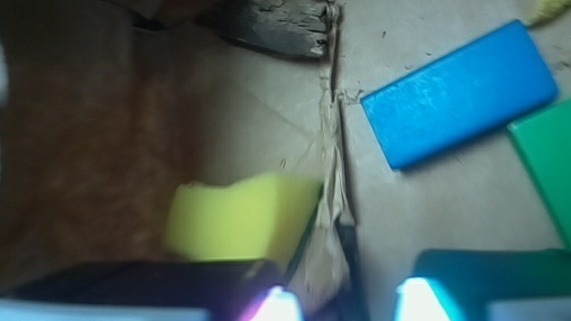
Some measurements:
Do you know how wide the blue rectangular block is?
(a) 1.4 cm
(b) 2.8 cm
(b)
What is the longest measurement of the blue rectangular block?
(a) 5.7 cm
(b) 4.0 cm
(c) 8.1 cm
(a)
